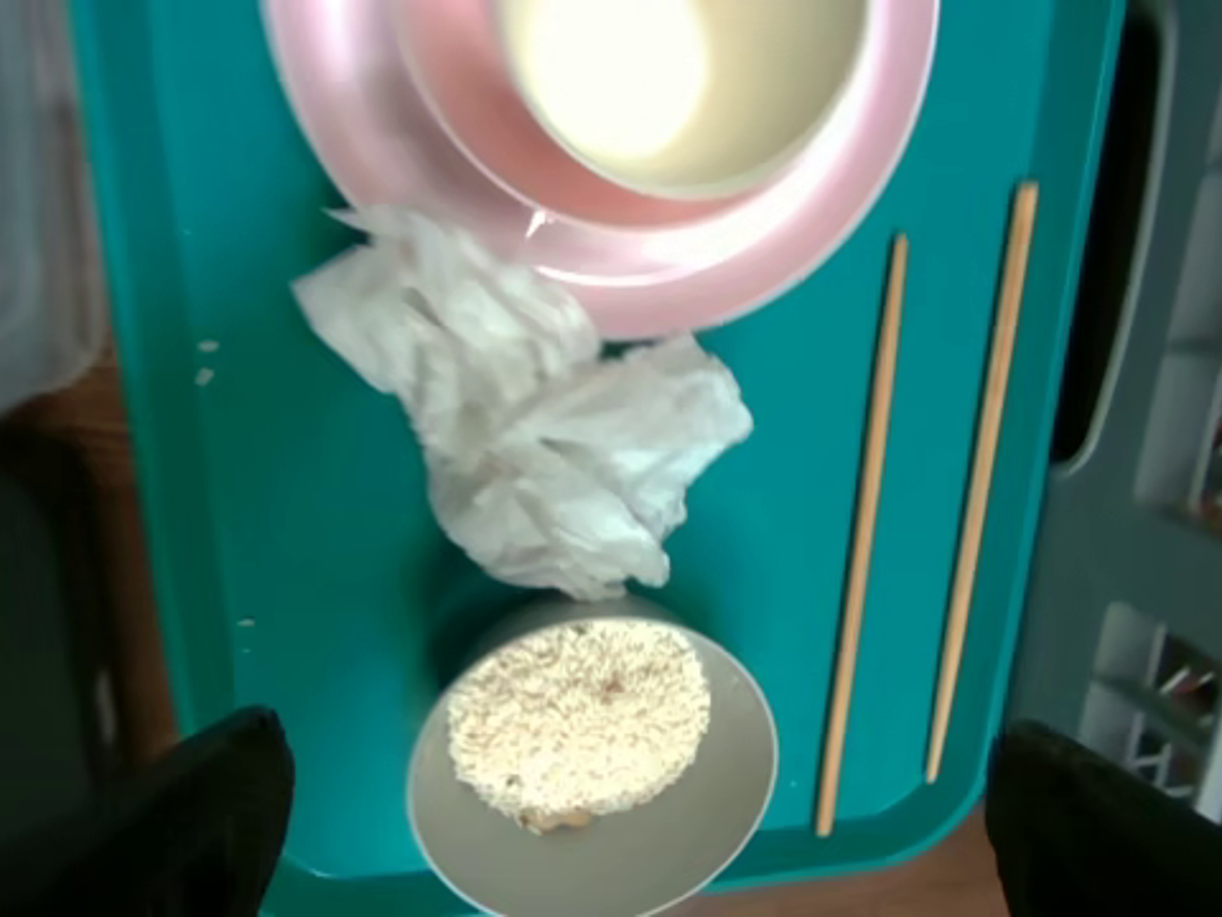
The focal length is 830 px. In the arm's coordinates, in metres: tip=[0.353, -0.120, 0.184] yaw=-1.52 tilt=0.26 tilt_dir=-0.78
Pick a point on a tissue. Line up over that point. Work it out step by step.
Tissue: at (571, 436)
Going straight down, the gripper lands at: (540, 442)
Offset right in the image ≈ 0.008 m
Offset up in the image ≈ 0.002 m
Image right, in the arm's axes = (cos(yaw), sin(yaw)) = (cos(-1.52), sin(-1.52)) = (0.051, -0.999)
Image up, in the arm's axes = (-sin(yaw), cos(yaw)) = (0.999, 0.051)
Move = offset right × image right + offset up × image up = 0.008 × (0.051, -0.999) + 0.002 × (0.999, 0.051) = (0.002, -0.008) m
New position = tip + move = (0.353, -0.120) + (0.002, -0.008) = (0.355, -0.128) m
Distance to move = √(0.002² + (-0.008)²) = 0.008 m
Lined up before the move (within 0.02 m)? 0.008 < 0.02, so yes
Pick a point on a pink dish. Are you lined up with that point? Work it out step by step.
Pink dish: at (660, 281)
Going straight down, the gripper lands at: (540, 442)
Offset right in the image ≈ 0.041 m
Offset up in the image ≈ 0.041 m
Image right, in the arm's axes = (cos(yaw), sin(yaw)) = (cos(-1.52), sin(-1.52)) = (0.051, -0.999)
Image up, in the arm's axes = (-sin(yaw), cos(yaw)) = (0.999, 0.051)
Move = offset right × image right + offset up × image up = 0.041 × (0.051, -0.999) + 0.041 × (0.999, 0.051) = (0.043, -0.039) m
New position = tip + move = (0.353, -0.120) + (0.043, -0.039) = (0.396, -0.159) m
Distance to move = √(0.043² + (-0.039)²) = 0.058 m
Lined up (within 0.02 m)? 0.058 ≥ 0.02, so no
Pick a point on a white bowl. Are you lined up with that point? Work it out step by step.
White bowl: at (683, 90)
Going straight down, the gripper lands at: (540, 442)
Offset right in the image ≈ 0.048 m
Offset up in the image ≈ 0.098 m
Image right, in the arm's axes = (cos(yaw), sin(yaw)) = (cos(-1.52), sin(-1.52)) = (0.051, -0.999)
Image up, in the arm's axes = (-sin(yaw), cos(yaw)) = (0.999, 0.051)
Move = offset right × image right + offset up × image up = 0.048 × (0.051, -0.999) + 0.098 × (0.999, 0.051) = (0.100, -0.043) m
New position = tip + move = (0.353, -0.120) + (0.100, -0.043) = (0.453, -0.163) m
Distance to move = √(0.100² + (-0.043)²) = 0.109 m
Lined up (within 0.02 m)? 0.109 ≥ 0.02, so no
